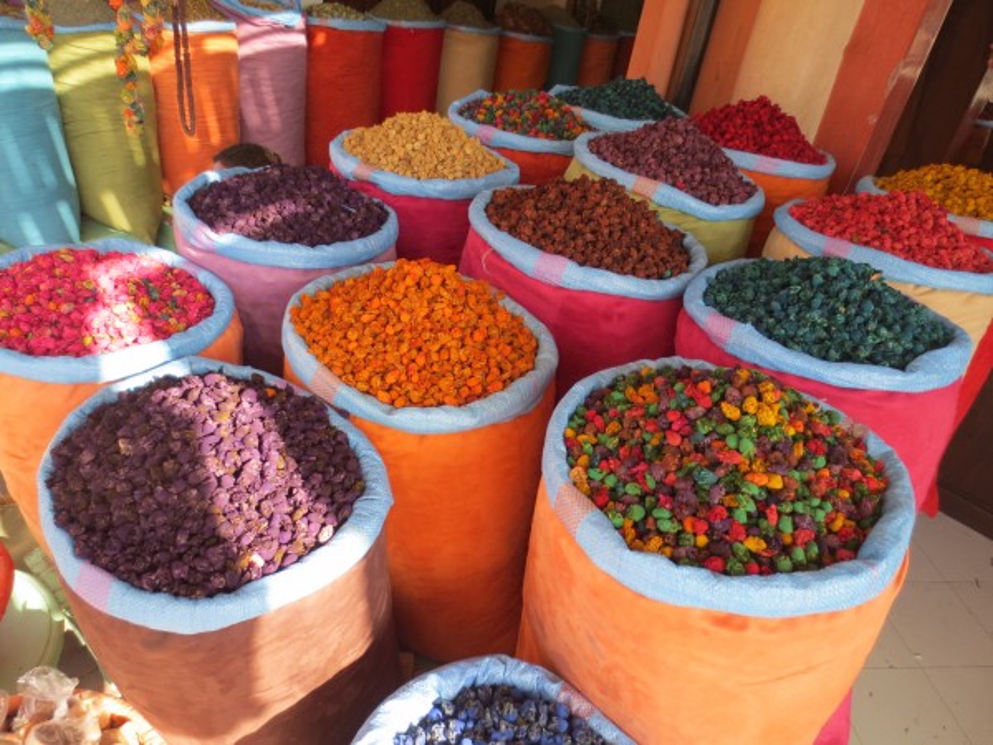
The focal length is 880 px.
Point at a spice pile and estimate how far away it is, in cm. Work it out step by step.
Location: (724, 469)
Edge pixels: (568, 429), (879, 512)
Apparent size = sqrt((879 - 568)^2 + (512 - 429)^2) = 322 px
Physical size: about 44.7 cm
Distance from the camera = focal length * physical size / apparent size = 880 * 44.7 / 322 = 122.2 cm
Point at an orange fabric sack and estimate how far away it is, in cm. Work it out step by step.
Location: (449, 495)
Edge pixels: (369, 267), (489, 651)
Apparent size = sqrt((489 - 369)^2 + (651 - 267)^2) = 402 px
Physical size: about 66.9 cm
Distance from the camera = focal length * physical size / apparent size = 880 * 66.9 / 402 = 146.4 cm
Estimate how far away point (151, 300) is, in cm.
154.8
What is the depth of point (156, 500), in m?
1.171
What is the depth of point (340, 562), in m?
1.179
